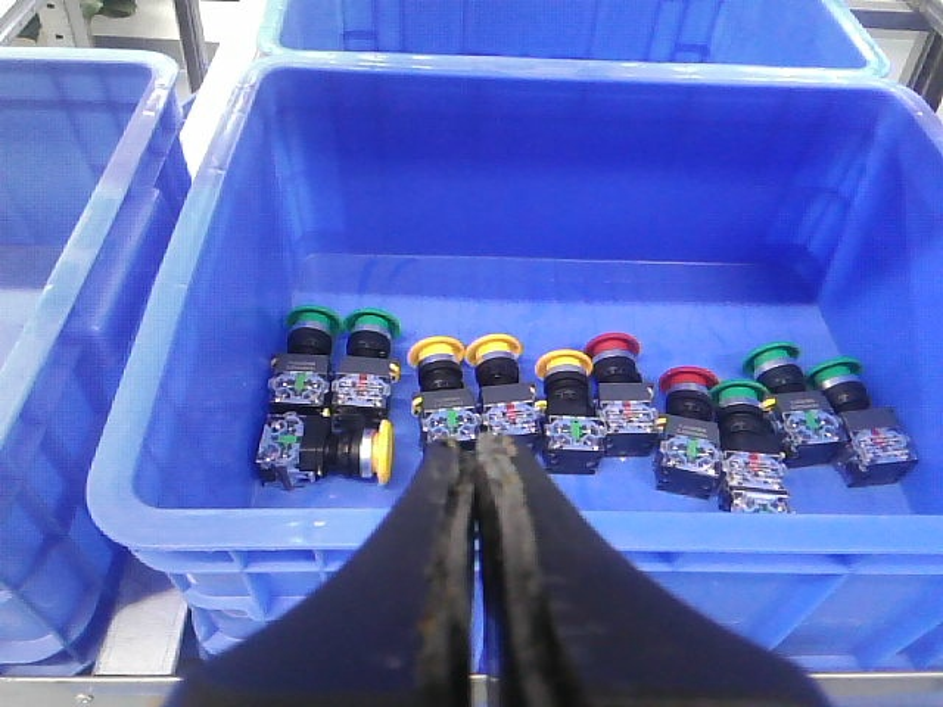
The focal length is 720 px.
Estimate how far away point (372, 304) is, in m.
0.533
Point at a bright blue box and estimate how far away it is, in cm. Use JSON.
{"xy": [752, 33], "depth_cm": 66.5}
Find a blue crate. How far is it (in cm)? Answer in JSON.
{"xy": [77, 295], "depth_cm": 31.9}
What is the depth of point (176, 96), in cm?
44.0
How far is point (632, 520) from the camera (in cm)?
25.9
